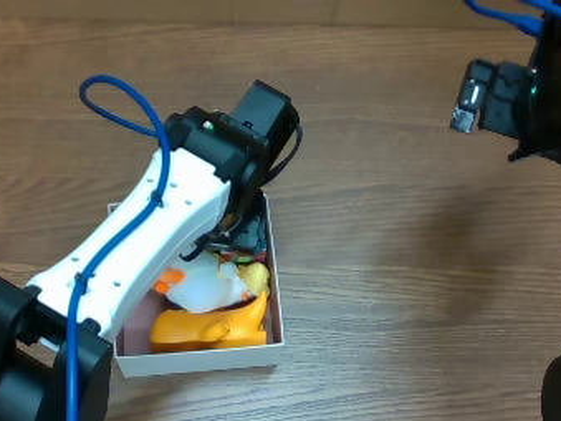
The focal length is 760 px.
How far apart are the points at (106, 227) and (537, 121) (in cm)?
40.2
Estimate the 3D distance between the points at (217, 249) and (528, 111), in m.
0.326
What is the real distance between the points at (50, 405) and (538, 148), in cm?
51.2
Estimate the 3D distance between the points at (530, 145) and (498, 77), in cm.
7.1
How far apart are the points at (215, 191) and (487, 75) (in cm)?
32.6
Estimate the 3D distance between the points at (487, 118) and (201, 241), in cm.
30.0
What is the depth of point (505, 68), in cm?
70.6
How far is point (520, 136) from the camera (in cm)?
70.9
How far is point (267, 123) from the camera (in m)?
0.667
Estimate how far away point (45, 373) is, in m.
0.525
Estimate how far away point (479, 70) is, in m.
0.725
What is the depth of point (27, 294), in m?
0.483
